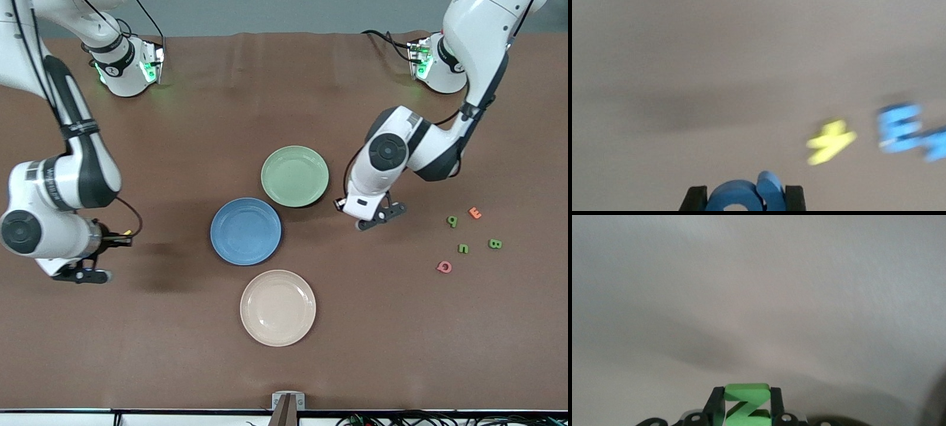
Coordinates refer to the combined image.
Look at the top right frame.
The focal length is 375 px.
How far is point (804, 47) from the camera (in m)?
0.264
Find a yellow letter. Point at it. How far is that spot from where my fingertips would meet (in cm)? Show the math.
Where the fingertips would meet: at (744, 205), depth ≈ 16.4 cm
Yellow letter: at (829, 141), depth ≈ 28.2 cm
Ahead = object depth - fingertip depth = 28.2 - 16.4 = 11.8 cm
Right of the fingertips ≈ 5.6 cm
Down from the fingertips ≈ -0.5 cm
Distance = √(ahead² + right² + down²) = √(11.8² + 5.6² + (-0.5)²) = 13.1 cm
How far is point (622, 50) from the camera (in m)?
0.262
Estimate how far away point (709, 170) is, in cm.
29.8
